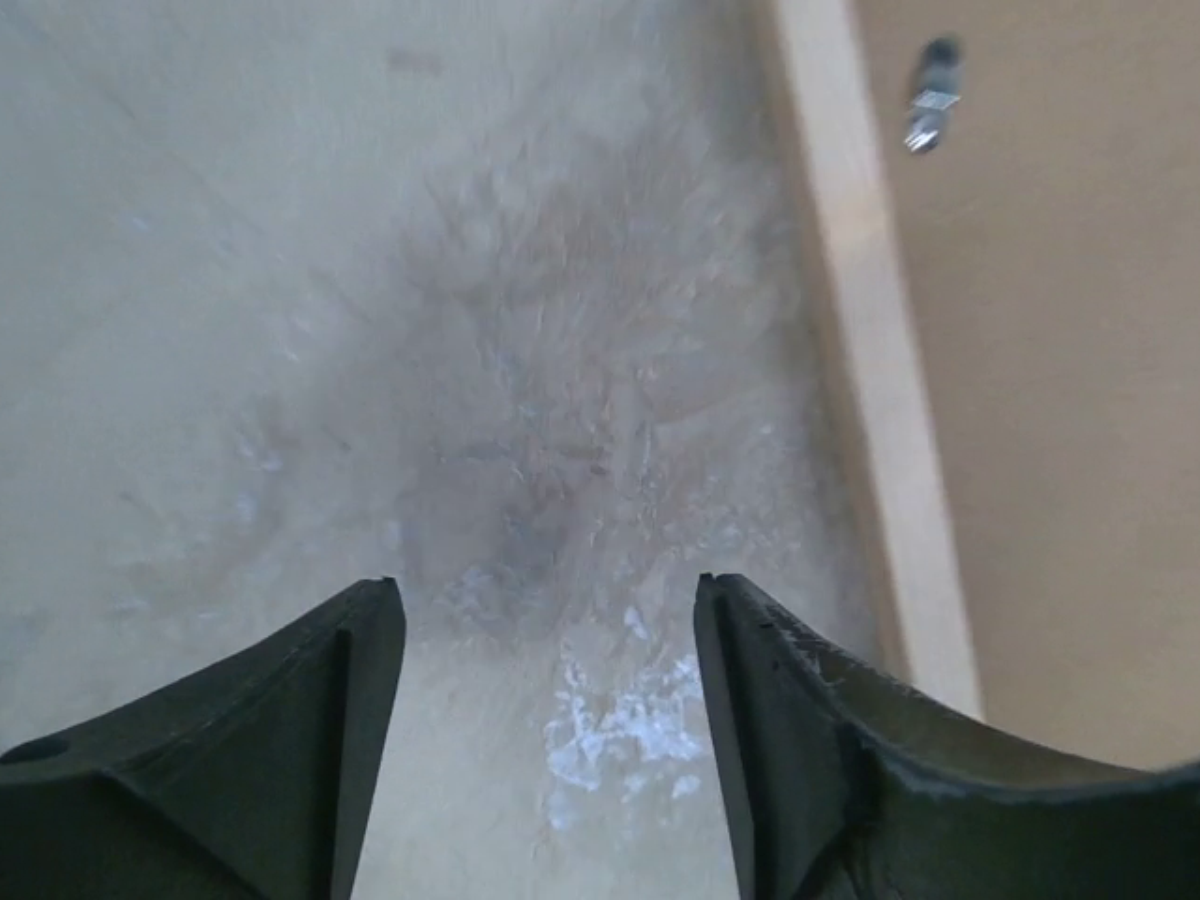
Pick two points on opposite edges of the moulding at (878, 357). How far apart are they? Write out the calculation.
Actual span ≈ 2.2 cm
Edge pixels: (826, 368), (918, 350)
Apparent span = sqrt((918 - 826)^2 + (368 - 350)^2) = 94 px
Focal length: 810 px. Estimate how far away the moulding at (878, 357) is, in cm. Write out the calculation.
Depth = focal length * actual span / apparent span = 810 * 2.2 / 94 = 19.0 cm
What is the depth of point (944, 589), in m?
0.198
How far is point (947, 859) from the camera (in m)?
0.052
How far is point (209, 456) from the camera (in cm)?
19.2
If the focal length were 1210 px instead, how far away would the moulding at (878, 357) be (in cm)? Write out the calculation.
Depth = focal length * actual span / apparent span = 1210 * 2.2 / 94 = 28.3 cm
